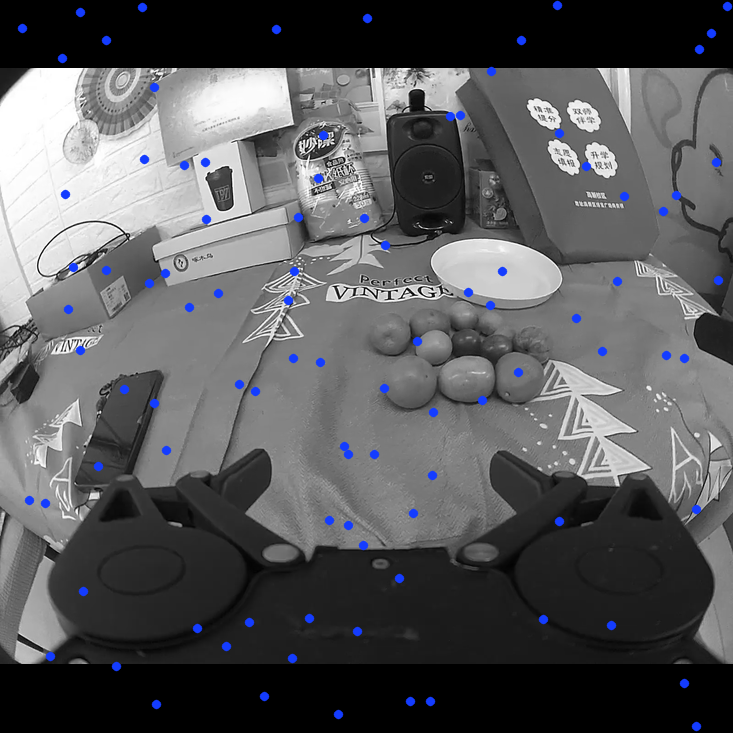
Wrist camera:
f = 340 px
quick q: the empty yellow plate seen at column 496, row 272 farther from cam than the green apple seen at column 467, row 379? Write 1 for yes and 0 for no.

1

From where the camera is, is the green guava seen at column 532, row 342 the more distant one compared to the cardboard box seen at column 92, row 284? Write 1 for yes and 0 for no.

0

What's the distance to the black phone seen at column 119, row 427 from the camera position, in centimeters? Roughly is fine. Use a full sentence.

The black phone seen at column 119, row 427 has a depth from the camera of 28 centimetres.

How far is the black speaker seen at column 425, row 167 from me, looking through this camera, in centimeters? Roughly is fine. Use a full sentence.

The z-distance from the camera to the black speaker seen at column 425, row 167 is 50 centimetres.

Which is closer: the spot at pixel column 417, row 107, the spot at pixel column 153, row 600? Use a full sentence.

Of the spot at pixel column 417, row 107 and the spot at pixel column 153, row 600, the shallower in depth is the spot at pixel column 153, row 600.

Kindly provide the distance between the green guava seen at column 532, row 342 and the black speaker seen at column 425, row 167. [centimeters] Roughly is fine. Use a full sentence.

The Euclidean distance from the green guava seen at column 532, row 342 to the black speaker seen at column 425, row 167 measures 39 centimetres.

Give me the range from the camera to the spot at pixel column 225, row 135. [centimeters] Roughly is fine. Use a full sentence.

In camera coordinates, the spot at pixel column 225, row 135 has a depth of 47 centimetres.

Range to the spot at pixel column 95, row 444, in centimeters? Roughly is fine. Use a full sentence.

The range from the camera to the spot at pixel column 95, row 444 is 26 centimetres.

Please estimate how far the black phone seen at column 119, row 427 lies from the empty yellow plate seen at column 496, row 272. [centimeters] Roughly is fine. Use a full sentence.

The direct distance between the black phone seen at column 119, row 427 and the empty yellow plate seen at column 496, row 272 works out to 51 centimetres.

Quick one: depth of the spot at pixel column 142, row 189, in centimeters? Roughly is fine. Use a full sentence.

The camera is separated from the spot at pixel column 142, row 189 by 57 centimetres.

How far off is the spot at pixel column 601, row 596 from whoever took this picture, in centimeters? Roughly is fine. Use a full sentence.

The scene depth at the spot at pixel column 601, row 596 is 4 centimetres.

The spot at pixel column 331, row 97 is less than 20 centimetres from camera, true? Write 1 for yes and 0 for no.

0

